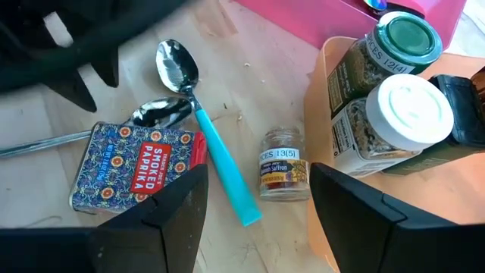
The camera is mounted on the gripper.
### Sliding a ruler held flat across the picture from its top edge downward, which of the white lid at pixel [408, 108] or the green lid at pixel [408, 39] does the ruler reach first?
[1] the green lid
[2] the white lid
1

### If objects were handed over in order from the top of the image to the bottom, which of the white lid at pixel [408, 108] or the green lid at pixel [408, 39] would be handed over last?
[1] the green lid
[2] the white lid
2

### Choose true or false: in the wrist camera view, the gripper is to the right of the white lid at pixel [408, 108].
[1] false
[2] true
1

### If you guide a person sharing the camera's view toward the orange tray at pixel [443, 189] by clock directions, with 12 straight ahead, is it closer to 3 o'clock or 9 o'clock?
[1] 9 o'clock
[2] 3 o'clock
2

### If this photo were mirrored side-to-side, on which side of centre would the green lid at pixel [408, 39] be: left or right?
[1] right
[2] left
2

